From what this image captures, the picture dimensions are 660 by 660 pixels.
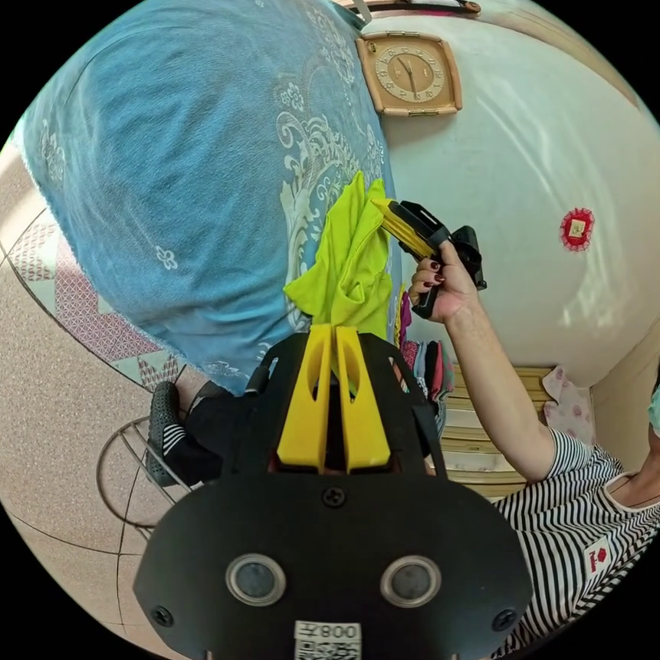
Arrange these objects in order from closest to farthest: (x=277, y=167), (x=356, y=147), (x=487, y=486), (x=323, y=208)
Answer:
(x=277, y=167), (x=323, y=208), (x=356, y=147), (x=487, y=486)

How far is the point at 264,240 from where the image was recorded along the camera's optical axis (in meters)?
0.258

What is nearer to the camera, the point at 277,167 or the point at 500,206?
the point at 277,167

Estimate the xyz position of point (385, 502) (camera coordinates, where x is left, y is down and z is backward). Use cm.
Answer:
(-1.5, 4.6, -4.5)

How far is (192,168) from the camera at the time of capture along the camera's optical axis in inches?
6.01

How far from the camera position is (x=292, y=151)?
0.288 m

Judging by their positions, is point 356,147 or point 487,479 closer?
point 356,147

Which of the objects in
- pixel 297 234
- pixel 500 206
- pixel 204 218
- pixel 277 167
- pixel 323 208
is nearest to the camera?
pixel 204 218

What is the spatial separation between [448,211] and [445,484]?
201.4 centimetres

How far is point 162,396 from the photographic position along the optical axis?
0.811 meters

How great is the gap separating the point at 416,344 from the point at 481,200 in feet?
6.152

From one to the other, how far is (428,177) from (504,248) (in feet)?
3.251

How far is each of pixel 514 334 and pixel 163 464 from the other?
3588mm

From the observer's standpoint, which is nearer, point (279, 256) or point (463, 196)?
point (279, 256)

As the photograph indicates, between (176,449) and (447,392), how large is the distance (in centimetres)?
275.4

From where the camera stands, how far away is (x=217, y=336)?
1.228 ft

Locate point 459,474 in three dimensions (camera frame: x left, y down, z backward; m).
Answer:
(-1.790, 1.987, -2.235)

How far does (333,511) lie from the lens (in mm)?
45

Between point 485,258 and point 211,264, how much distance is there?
2292 mm

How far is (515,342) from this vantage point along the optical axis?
2.369 metres

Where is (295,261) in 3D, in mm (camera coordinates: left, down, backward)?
(54, -107, -322)

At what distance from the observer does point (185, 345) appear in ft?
1.552

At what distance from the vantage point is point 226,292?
0.262 metres
